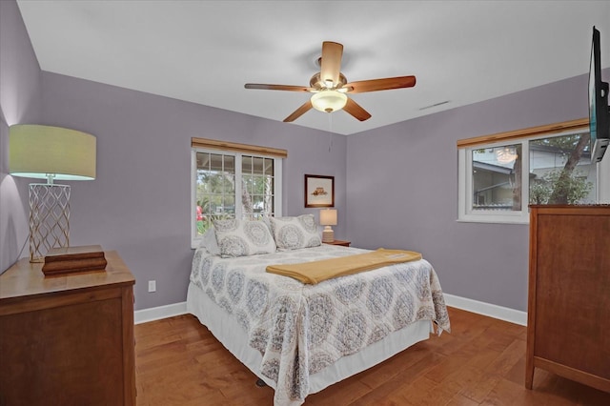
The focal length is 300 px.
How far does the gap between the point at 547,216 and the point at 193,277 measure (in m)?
3.08

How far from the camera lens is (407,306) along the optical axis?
92.5 inches

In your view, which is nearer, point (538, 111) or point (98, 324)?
point (98, 324)

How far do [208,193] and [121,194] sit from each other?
0.93m

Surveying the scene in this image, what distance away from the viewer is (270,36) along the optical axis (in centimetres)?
204

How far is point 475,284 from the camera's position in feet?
11.0

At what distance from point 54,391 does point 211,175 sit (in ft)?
9.13

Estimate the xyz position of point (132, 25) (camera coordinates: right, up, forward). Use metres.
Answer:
(-1.13, 1.17, 1.94)

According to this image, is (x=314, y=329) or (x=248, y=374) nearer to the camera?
(x=314, y=329)

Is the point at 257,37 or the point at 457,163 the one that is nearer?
the point at 257,37

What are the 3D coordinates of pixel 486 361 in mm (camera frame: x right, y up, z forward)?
(1403, -1227, 2283)

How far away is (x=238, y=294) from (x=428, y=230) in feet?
8.60

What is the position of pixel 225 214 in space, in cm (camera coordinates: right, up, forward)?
(-100, -15, 371)

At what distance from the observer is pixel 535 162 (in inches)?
119

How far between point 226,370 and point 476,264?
2.82m

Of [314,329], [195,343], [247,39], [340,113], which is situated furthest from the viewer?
[340,113]

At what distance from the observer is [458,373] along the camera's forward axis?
2.13 m

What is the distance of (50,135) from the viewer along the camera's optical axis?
1459 millimetres

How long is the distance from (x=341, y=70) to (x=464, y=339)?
2.63m

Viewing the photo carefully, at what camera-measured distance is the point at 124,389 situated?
1140 millimetres

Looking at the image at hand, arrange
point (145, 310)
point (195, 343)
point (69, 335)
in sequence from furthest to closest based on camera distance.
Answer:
1. point (145, 310)
2. point (195, 343)
3. point (69, 335)

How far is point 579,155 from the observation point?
9.11 ft

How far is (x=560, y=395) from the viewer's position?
1894mm
